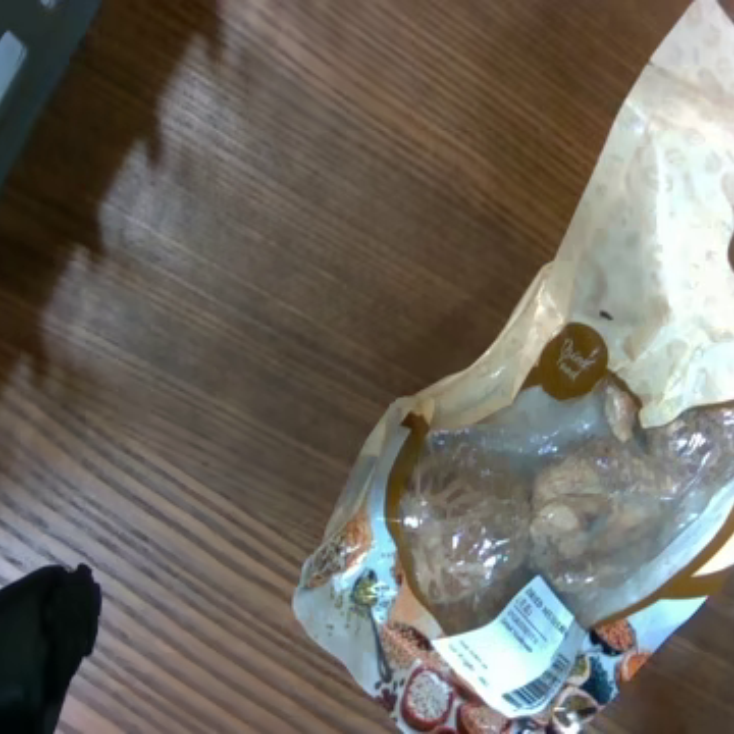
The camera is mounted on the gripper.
Seen from the camera, the white barcode sticker seen at (514, 655) lies at a depth of 19.4cm.
The left/right gap between the gripper fingers and the snack bag seen at (730, 323) measures 8.4cm to the right.
Getting the TCP in line with the white barcode sticker seen at (514, 655) takes 3.0cm to the right and 8.9cm down.
Along the gripper's pointing direction, the snack bag seen at (730, 323) lies ahead of the fingertips by 9.1cm.
